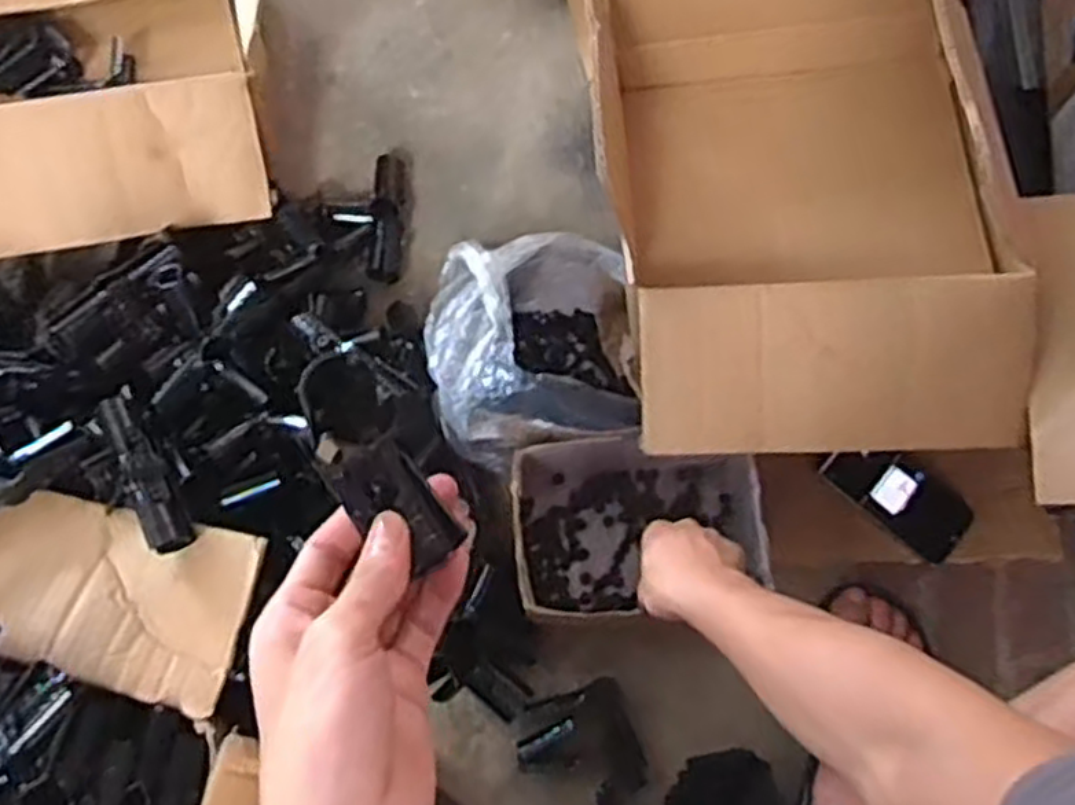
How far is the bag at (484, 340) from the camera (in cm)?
85.2
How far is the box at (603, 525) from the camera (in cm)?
82.2
